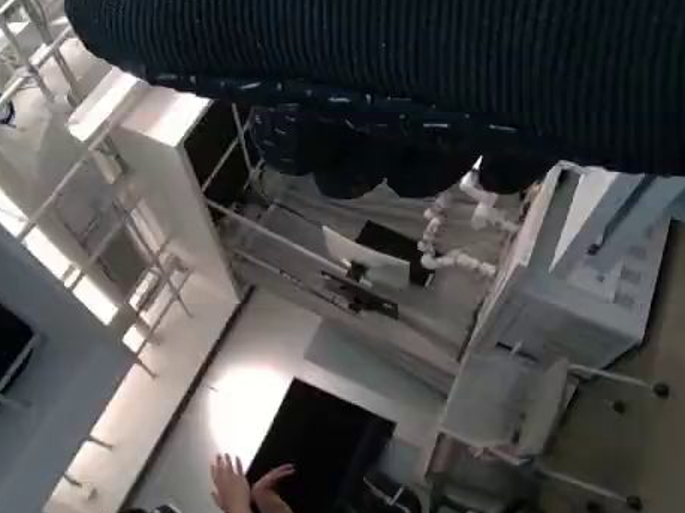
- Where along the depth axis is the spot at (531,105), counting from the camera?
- It's about 0.066 meters away.
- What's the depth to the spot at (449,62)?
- Around 0.067 meters.
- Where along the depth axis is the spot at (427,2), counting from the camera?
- Roughly 0.066 meters from the viewpoint.
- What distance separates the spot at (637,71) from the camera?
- Looks like 0.060 meters.
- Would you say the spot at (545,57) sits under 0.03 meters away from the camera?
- No.
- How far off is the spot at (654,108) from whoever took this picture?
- Around 0.061 meters.
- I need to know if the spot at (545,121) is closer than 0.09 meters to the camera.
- Yes.
